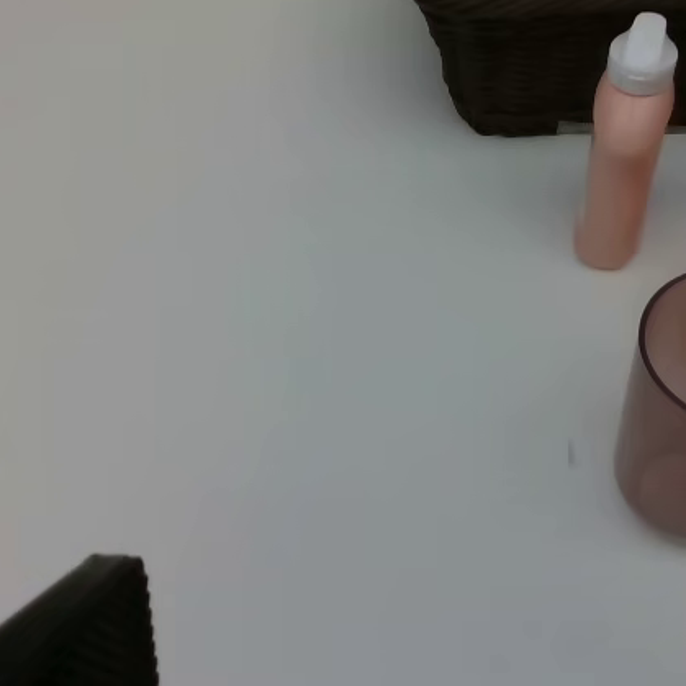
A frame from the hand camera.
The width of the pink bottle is 3.0 cm.
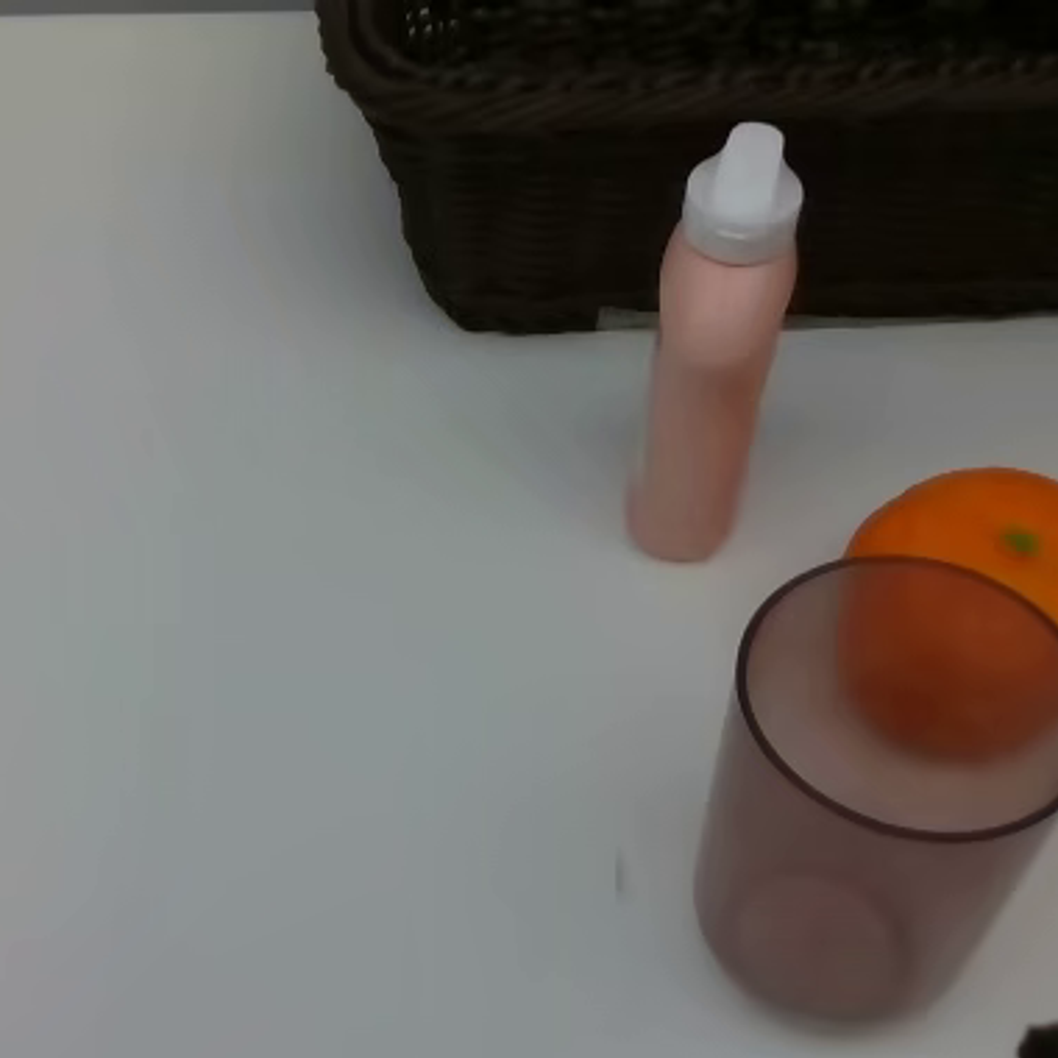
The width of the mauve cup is 6.4 cm.
